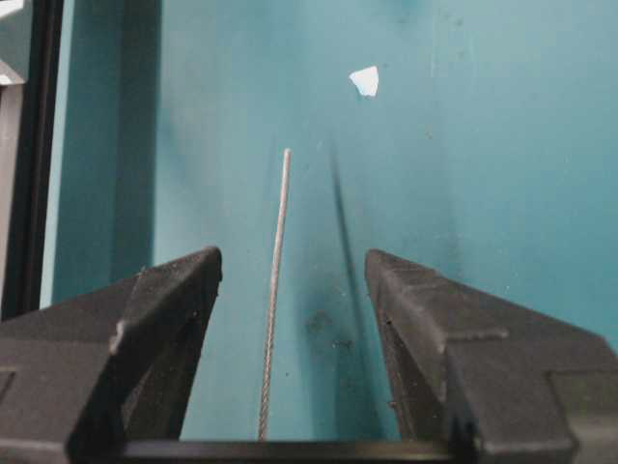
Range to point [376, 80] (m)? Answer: Its depth is about 0.214 m.
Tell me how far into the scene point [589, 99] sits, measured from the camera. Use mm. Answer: That's 205 mm.
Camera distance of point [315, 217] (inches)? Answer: That's 8.0 in.
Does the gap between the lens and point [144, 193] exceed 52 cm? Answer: No
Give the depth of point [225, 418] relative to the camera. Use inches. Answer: Estimated at 7.5 in.
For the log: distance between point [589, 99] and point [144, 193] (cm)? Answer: Roughly 15.0 cm.
